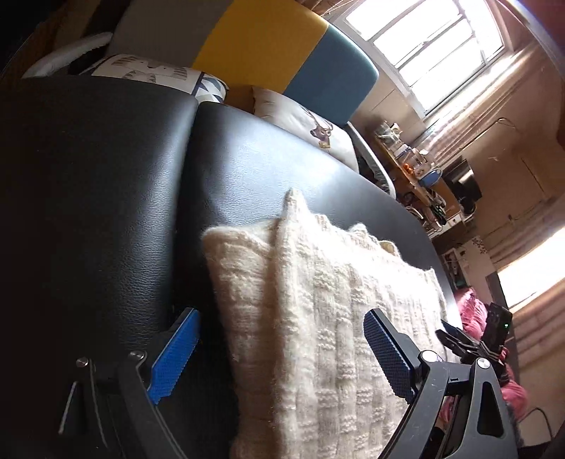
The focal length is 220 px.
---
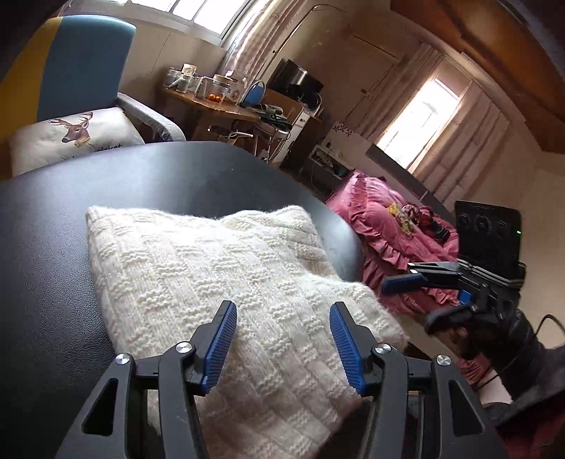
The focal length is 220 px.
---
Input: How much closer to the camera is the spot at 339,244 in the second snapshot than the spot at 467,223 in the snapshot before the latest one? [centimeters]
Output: 153.3 cm
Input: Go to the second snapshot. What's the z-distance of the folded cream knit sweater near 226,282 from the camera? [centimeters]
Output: About 14.5 cm
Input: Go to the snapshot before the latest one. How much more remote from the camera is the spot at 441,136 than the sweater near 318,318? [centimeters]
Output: About 101.1 cm
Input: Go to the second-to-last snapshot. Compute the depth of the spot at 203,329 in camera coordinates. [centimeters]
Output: About 13.1 cm
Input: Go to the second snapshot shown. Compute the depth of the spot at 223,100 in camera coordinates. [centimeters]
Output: About 114.6 cm
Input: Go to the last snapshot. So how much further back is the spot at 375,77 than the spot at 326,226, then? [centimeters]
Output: About 139.1 cm
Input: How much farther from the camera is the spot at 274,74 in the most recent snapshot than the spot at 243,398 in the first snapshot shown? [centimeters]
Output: 156.8 cm
